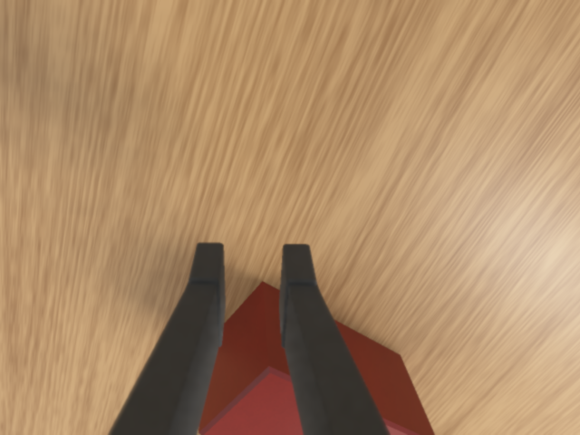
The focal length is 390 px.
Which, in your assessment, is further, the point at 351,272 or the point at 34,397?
the point at 34,397

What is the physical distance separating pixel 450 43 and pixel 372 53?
0.024 metres

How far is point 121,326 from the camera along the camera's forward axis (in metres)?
0.168

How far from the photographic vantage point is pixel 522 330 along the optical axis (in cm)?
19.4

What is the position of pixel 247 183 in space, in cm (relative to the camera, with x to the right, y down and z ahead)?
(-1.5, -1.2, 14.0)

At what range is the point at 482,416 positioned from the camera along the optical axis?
0.747ft

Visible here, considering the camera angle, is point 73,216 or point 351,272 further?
point 351,272

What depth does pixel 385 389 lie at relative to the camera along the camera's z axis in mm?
161

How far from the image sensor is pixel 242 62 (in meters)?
0.119

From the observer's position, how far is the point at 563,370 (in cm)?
21.3

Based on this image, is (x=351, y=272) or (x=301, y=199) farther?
(x=351, y=272)

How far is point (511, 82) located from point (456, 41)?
2.4 centimetres

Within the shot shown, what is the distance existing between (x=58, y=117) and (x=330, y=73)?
8.8 cm

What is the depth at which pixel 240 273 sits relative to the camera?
160mm

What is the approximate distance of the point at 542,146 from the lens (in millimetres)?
145

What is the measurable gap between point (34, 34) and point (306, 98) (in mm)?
83

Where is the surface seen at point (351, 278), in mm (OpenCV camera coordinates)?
(25, 26, 167)
